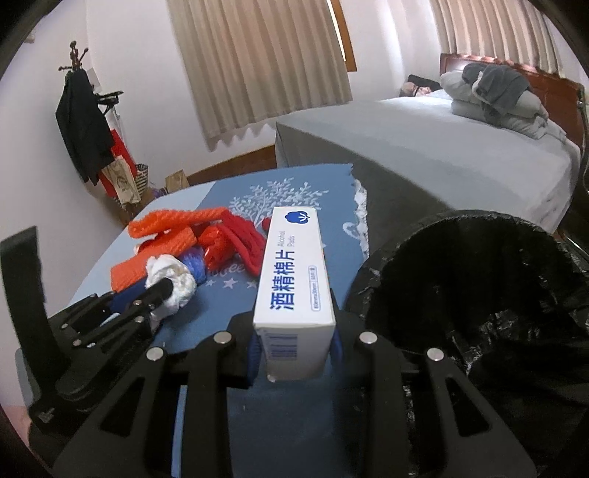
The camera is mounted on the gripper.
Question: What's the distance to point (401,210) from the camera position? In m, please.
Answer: Around 0.565 m.

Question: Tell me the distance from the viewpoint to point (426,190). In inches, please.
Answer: Around 17.5 in.

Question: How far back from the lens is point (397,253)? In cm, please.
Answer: Around 21.0 cm.

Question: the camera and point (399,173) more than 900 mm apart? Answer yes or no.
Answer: No.

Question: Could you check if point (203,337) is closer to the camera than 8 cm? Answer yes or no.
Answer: No.

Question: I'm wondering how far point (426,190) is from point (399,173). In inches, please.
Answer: Around 4.2 in.

